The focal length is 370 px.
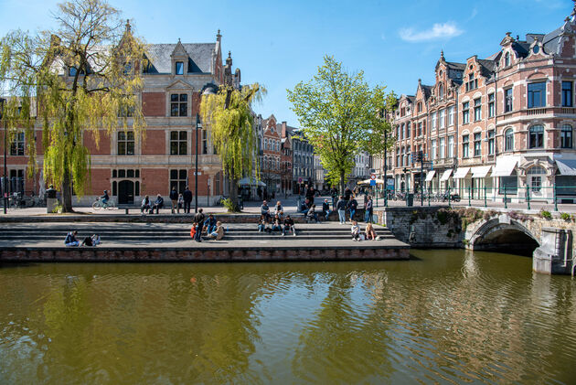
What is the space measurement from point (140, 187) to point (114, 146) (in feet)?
12.5

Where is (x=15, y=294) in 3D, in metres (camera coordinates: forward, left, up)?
(10.76, 7.83, -2.94)

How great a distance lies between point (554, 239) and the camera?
14.2 m

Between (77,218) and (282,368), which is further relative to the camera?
(77,218)

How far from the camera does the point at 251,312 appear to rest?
377 inches

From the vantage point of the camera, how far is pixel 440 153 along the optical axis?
41000 mm

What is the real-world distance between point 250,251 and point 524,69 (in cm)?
2698

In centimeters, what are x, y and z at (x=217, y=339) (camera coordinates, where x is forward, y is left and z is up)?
(795, 150, -312)

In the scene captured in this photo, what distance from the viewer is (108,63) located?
822 inches

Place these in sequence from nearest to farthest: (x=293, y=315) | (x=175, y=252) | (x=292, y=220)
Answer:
1. (x=293, y=315)
2. (x=175, y=252)
3. (x=292, y=220)

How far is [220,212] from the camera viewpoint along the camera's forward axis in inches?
894

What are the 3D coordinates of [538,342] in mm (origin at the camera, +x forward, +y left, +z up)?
(8047, -5366, -3218)

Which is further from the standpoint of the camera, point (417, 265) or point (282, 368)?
point (417, 265)

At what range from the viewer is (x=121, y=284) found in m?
11.9

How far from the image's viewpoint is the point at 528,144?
29.3 meters

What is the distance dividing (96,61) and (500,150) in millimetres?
30941

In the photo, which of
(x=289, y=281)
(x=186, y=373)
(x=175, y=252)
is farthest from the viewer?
(x=175, y=252)

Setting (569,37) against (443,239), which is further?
(569,37)

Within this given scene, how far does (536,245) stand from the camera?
19766 millimetres

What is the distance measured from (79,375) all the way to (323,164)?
22.9 metres

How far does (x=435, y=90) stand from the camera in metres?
42.0

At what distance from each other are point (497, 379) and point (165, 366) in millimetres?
5869

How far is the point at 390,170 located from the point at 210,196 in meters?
30.4
